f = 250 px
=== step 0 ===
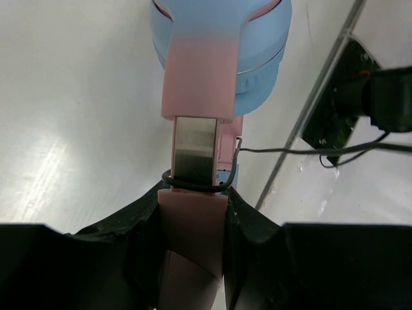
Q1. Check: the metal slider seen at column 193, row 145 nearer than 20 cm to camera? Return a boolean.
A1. True

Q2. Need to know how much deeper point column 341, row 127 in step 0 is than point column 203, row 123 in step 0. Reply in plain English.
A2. With point column 203, row 123 in step 0 set to zero depth, point column 341, row 127 in step 0 sits at 36.2 cm.

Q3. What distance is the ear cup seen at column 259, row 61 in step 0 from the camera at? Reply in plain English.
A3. Relative to the camera, the ear cup seen at column 259, row 61 in step 0 sits at a depth of 12.5 cm.

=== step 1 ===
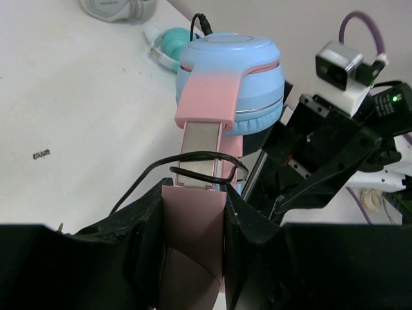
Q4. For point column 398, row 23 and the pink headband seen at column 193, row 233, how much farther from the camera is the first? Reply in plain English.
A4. The extra depth of point column 398, row 23 over the pink headband seen at column 193, row 233 is 42.7 cm.

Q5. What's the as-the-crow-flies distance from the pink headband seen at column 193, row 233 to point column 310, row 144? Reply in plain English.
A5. The straight-line distance between the pink headband seen at column 193, row 233 and point column 310, row 144 is 25.6 cm.

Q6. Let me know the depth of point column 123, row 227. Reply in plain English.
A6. The distance between the camera and point column 123, row 227 comes out to 7.4 cm.

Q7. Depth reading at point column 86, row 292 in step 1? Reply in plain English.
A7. The distance between the camera and point column 86, row 292 in step 1 comes out to 4.5 cm.

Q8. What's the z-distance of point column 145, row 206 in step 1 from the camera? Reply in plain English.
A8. The distance between the lens and point column 145, row 206 in step 1 is 9.5 cm.

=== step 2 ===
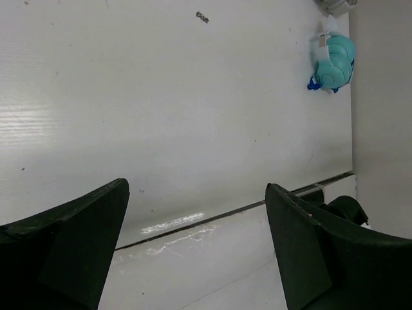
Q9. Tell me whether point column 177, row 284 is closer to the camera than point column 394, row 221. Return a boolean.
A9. True

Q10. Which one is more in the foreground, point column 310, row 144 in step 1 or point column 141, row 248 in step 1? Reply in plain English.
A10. Point column 310, row 144 in step 1 and point column 141, row 248 in step 1 differ in depth, and the closer of them is point column 141, row 248 in step 1.

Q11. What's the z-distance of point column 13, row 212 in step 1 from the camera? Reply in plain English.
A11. The depth of point column 13, row 212 in step 1 is 40.7 cm.

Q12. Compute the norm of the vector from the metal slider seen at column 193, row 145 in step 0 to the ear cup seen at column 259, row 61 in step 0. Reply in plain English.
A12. The distance of the metal slider seen at column 193, row 145 in step 0 from the ear cup seen at column 259, row 61 in step 0 is about 5.9 cm.

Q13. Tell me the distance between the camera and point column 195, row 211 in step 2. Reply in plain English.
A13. The distance from the camera to point column 195, row 211 in step 2 is 48.4 cm.

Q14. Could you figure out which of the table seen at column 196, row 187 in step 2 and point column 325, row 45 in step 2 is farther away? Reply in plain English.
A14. Between point column 325, row 45 in step 2 and the table seen at column 196, row 187 in step 2, the one that lies farther from the camera is point column 325, row 45 in step 2.

